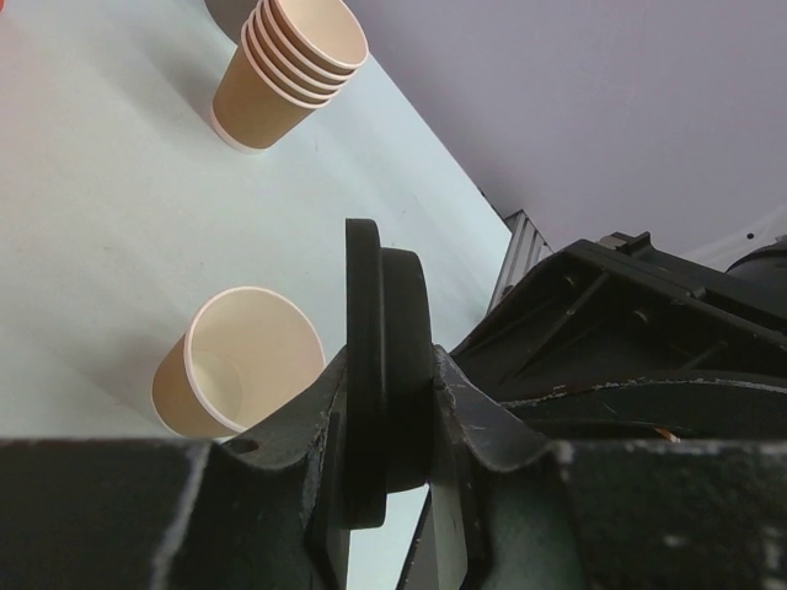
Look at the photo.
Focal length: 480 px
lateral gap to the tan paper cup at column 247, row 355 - left: 104 mm
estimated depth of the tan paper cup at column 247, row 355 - 339 mm
